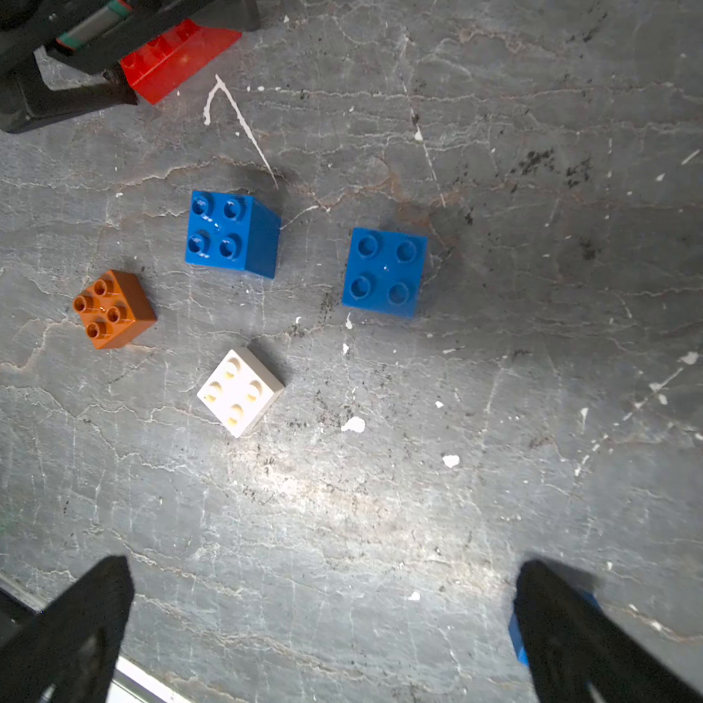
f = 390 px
The blue lego brick located at (x=233, y=225): how far in front of the fingers, along the direction the hand points? [m] Format: JSON
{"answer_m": 0.123}
What's the remaining forward stroke to the white square brick located at (x=241, y=389)? [m] Format: JSON
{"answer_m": 0.112}
To center the blue lego brick located at (x=233, y=225) on the gripper's axis, what sideways and vertical motion is required? [m] Format: JSON Count right and down as positive.
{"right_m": -0.045, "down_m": -0.055}
how much do we shift the wrist sideways to center the fingers on the white square brick located at (x=241, y=389)
[m] Format: JSON Count right as positive.
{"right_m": -0.047}
